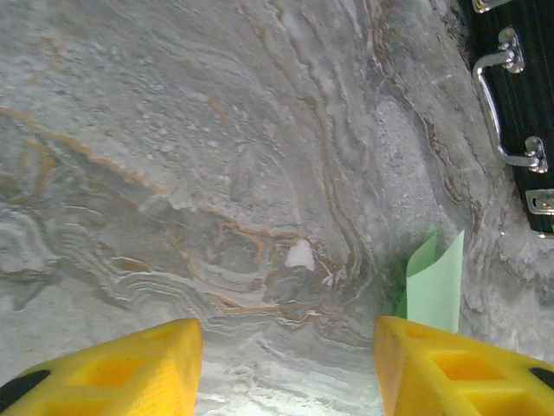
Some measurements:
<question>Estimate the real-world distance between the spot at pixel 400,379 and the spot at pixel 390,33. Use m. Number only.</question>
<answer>0.237</answer>
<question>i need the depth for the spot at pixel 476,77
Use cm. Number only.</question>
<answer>29.5</answer>
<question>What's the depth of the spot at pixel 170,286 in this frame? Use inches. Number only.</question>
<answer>6.3</answer>
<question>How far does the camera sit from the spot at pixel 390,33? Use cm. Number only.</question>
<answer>23.9</answer>
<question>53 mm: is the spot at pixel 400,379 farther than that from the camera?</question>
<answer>yes</answer>
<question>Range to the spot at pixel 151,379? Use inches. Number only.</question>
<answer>2.4</answer>
